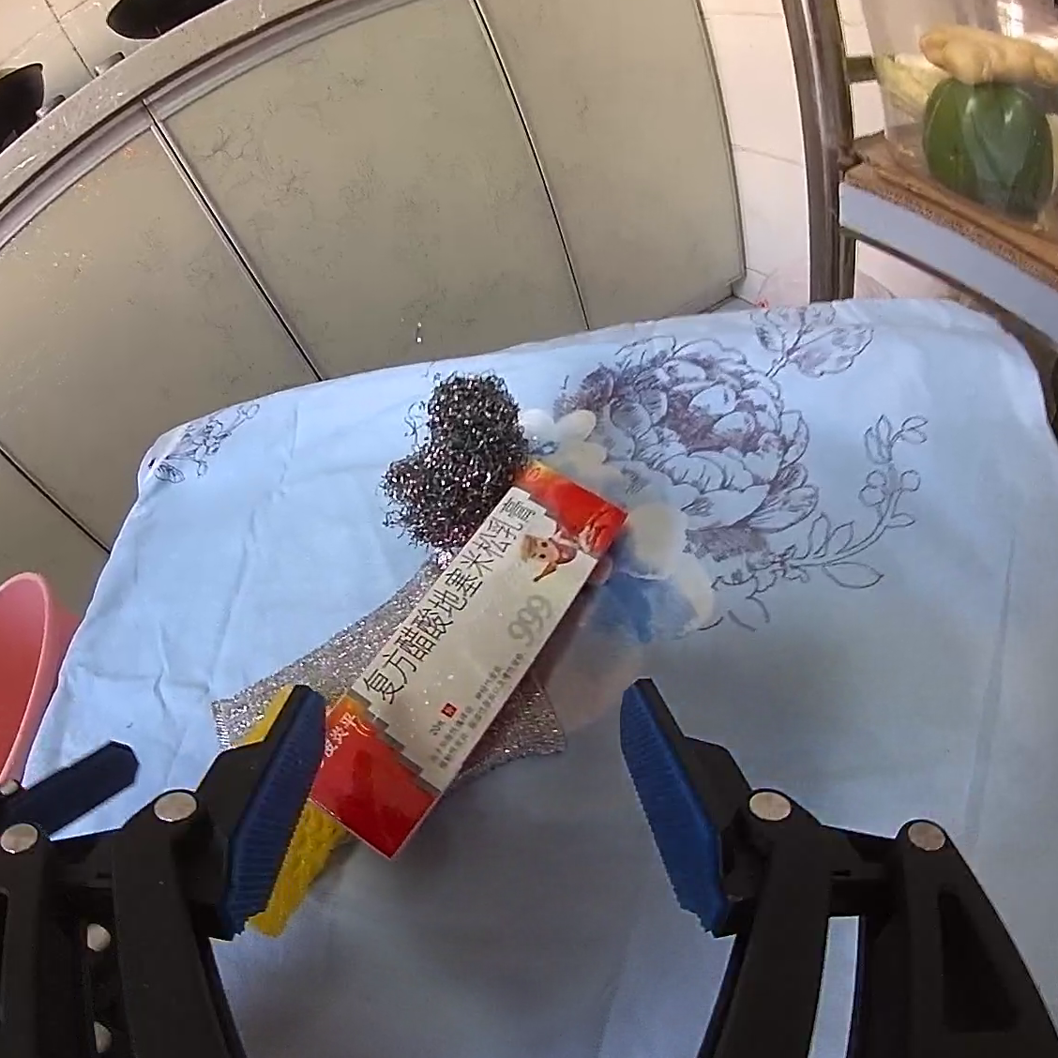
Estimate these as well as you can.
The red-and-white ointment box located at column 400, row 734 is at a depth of 15.5 cm.
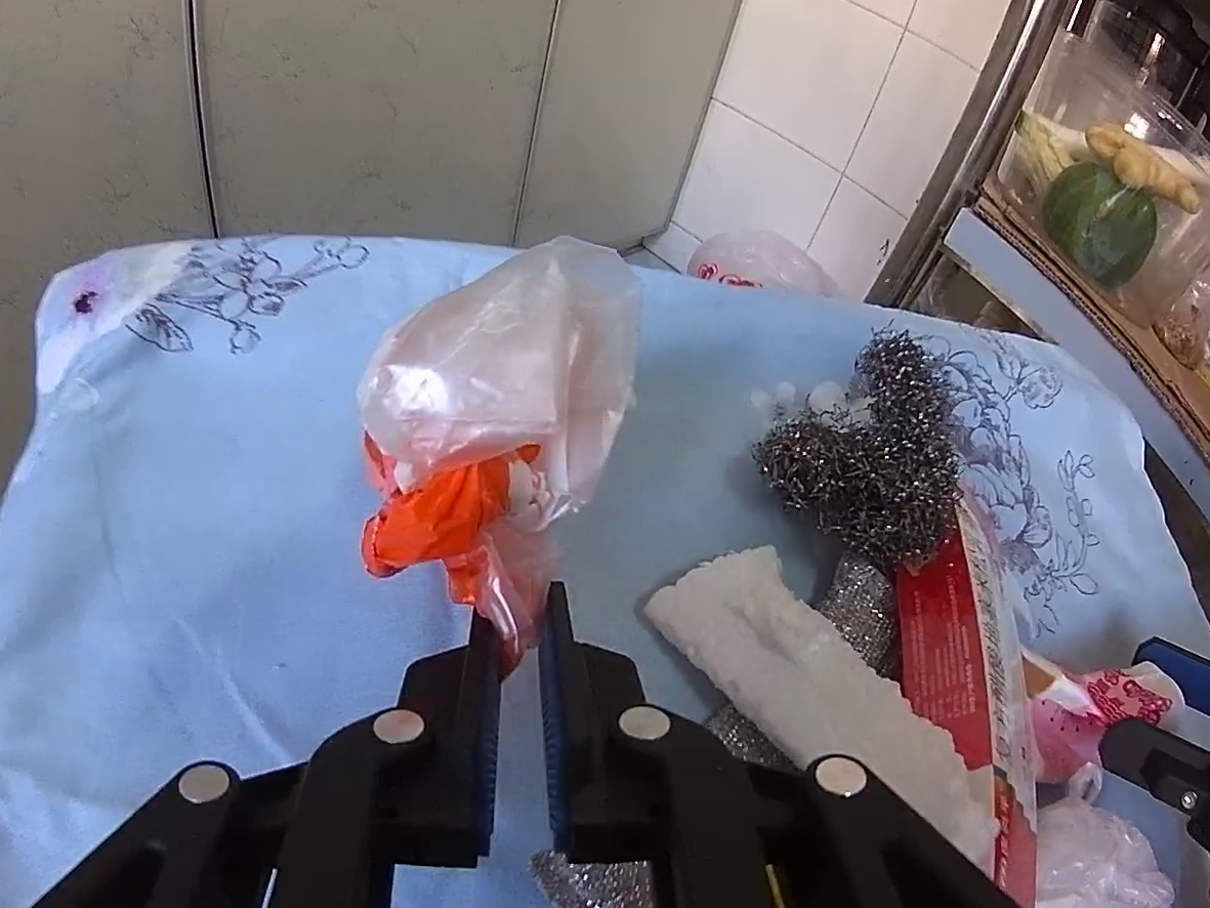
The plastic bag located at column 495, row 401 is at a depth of 9.5 cm.
